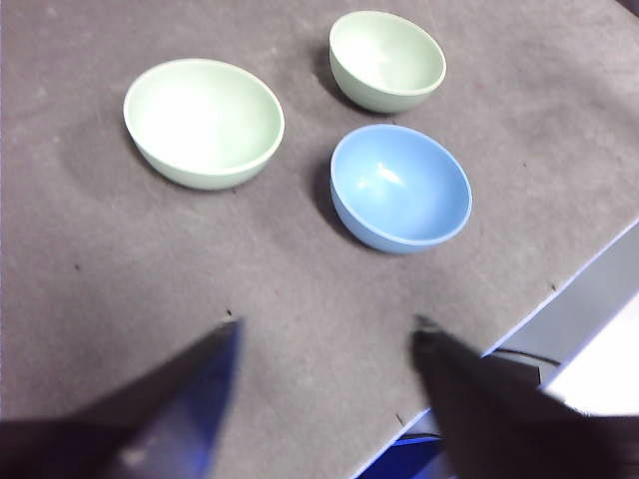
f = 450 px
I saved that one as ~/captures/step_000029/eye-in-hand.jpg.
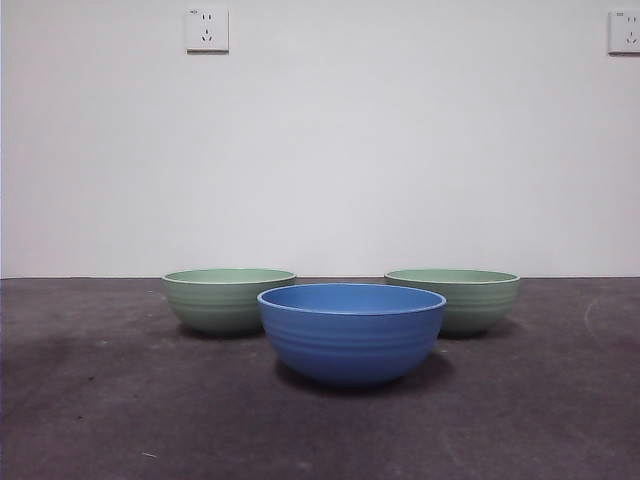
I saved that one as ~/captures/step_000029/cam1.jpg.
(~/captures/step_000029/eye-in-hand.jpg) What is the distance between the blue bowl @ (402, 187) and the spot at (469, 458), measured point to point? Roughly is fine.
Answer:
My estimate is 15 inches.
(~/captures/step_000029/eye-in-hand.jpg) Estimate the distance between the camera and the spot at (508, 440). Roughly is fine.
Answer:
Looks like 3 inches.
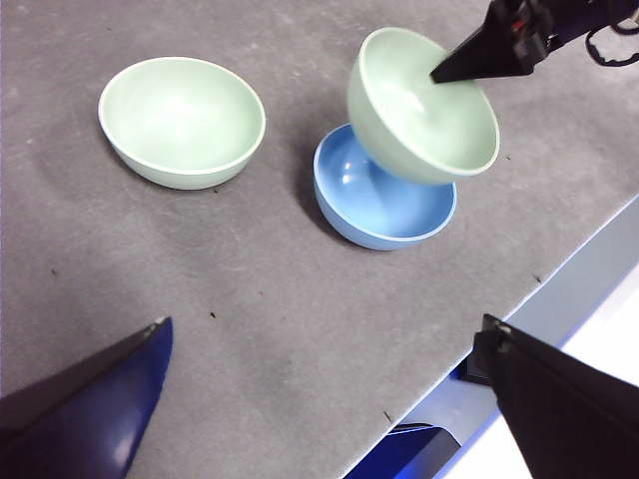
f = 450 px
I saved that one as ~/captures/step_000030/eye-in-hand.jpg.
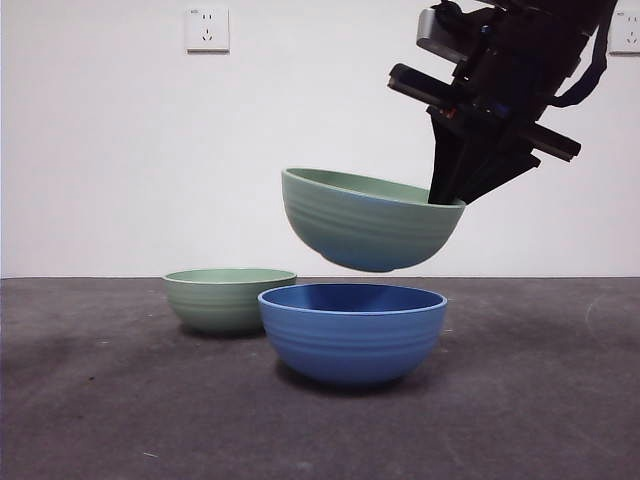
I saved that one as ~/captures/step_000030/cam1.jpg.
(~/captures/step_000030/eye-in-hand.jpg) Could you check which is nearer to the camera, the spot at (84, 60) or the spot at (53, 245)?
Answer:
The spot at (53, 245) is nearer the lens.
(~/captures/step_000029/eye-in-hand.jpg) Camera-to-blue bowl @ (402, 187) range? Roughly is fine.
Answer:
Depth: 19 inches.
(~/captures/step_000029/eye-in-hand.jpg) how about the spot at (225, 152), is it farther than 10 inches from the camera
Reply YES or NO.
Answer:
YES.
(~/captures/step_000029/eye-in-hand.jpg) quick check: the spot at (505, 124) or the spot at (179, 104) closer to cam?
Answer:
The spot at (179, 104), it seems.
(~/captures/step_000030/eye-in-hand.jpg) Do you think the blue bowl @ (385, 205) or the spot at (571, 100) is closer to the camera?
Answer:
The blue bowl @ (385, 205) sits closer.
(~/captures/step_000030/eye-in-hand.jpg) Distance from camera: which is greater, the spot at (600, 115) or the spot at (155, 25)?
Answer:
The spot at (600, 115) is further.
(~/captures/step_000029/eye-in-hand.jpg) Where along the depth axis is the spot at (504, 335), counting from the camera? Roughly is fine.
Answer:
17 inches, roughly.
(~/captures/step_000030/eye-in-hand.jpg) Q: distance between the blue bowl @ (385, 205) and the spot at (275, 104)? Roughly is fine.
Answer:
Somewhere around 7 inches.
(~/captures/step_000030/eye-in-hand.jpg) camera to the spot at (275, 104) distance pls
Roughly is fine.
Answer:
I'd say 20 inches.
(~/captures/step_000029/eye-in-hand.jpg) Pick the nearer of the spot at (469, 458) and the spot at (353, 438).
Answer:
It's the spot at (469, 458).
